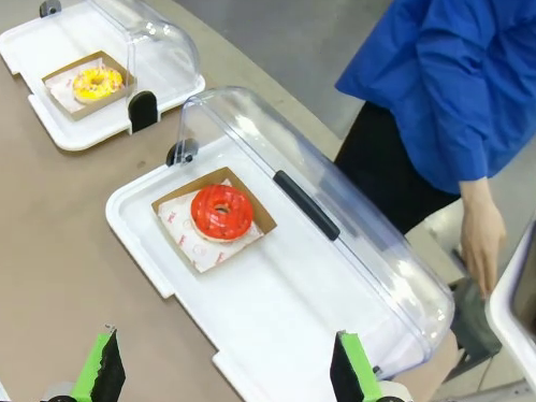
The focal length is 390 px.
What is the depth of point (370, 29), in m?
2.710
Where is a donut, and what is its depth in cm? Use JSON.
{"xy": [221, 209], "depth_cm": 57.0}
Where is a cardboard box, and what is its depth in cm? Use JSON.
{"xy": [229, 249], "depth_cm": 56.5}
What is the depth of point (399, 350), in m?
0.526
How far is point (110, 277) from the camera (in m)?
0.530
